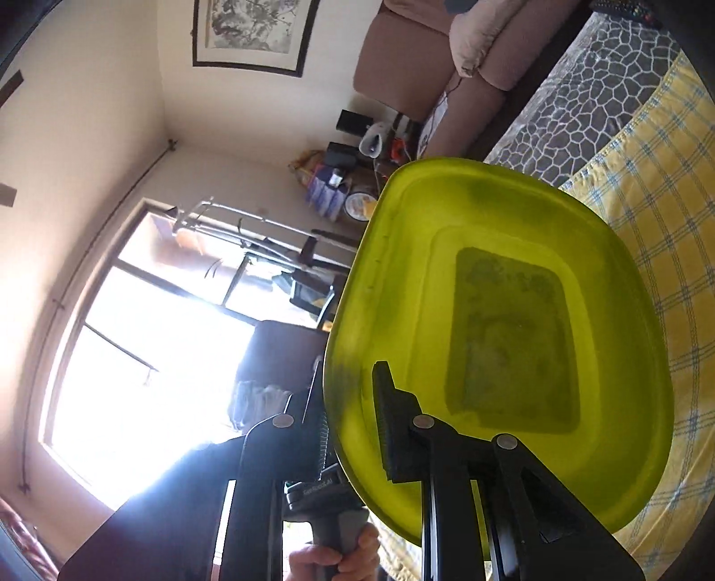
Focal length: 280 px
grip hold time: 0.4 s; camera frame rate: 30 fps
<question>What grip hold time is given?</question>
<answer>The grip hold time is 0.4 s.</answer>
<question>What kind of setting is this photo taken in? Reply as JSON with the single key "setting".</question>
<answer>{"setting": "living room"}</answer>
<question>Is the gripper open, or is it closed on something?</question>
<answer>The gripper is closed on the rim of the plastic container.</answer>
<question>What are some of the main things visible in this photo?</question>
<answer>The photo shows a yellow-green plastic container, a gripper, a hand, a plaid cloth, a sofa, a framed picture and a bright window.</answer>
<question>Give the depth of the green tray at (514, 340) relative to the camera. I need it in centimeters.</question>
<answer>15.3 cm</answer>
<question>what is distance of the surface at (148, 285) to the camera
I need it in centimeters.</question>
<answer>169.4 cm</answer>
